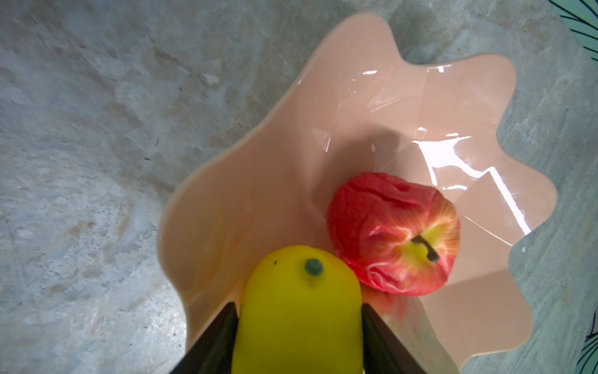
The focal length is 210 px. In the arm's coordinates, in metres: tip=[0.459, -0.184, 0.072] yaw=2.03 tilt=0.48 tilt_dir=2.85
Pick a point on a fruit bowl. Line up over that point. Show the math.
Fruit bowl: pixel (368, 112)
Going straight down, the gripper lands at: (292, 313)
Error right in the image ≈ 0.056 m
Error up in the image ≈ 0.091 m
Image right, in the arm's axes = (cos(yaw), sin(yaw)) = (cos(2.03), sin(2.03)) = (-0.443, 0.896)
Image up, in the arm's axes = (-sin(yaw), cos(yaw)) = (-0.896, -0.443)
Move = error right × image right + error up × image up = 0.056 × (-0.443, 0.896) + 0.091 × (-0.896, -0.443) = (-0.106, 0.010) m
Target = tip + move = (0.459, -0.184) + (-0.106, 0.010) = (0.353, -0.174) m
Distance to move = √((-0.106)² + 0.010²) = 0.106 m
Lined up before the move (within 0.02 m)? 0.106 ≥ 0.02, so no
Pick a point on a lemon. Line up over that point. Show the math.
Lemon: pixel (300, 333)
Going straight down, the gripper lands at: (292, 313)
Error right in the image ≈ -0.005 m (measured parallel to the ground, though from here the point appears right of the landing spot)
Error up in the image ≈ 0.008 m (measured parallel to the ground, though from here the point appears below the landing spot)
Image right, in the arm's axes = (cos(yaw), sin(yaw)) = (cos(2.03), sin(2.03)) = (-0.443, 0.896)
Image up, in the arm's axes = (-sin(yaw), cos(yaw)) = (-0.896, -0.443)
Move = error right × image right + error up × image up = -0.005 × (-0.443, 0.896) + 0.008 × (-0.896, -0.443) = (-0.005, -0.008) m
Target = tip + move = (0.459, -0.184) + (-0.005, -0.008) = (0.454, -0.192) m
Distance to move = √((-0.005)² + (-0.008)²) = 0.009 m
Lined up before the move (within 0.02 m)? 0.009 < 0.02, so yes
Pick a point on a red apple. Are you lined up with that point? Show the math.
Red apple: pixel (393, 221)
Going straight down, the gripper lands at: (292, 313)
Error right in the image ≈ 0.051 m
Error up in the image ≈ 0.036 m
Image right, in the arm's axes = (cos(yaw), sin(yaw)) = (cos(2.03), sin(2.03)) = (-0.443, 0.896)
Image up, in the arm's axes = (-sin(yaw), cos(yaw)) = (-0.896, -0.443)
Move = error right × image right + error up × image up = 0.051 × (-0.443, 0.896) + 0.036 × (-0.896, -0.443) = (-0.055, 0.030) m
Target = tip + move = (0.459, -0.184) + (-0.055, 0.030) = (0.404, -0.154) m
Distance to move = √((-0.055)² + 0.030²) = 0.063 m
Lined up (within 0.02 m)? 0.063 ≥ 0.02, so no
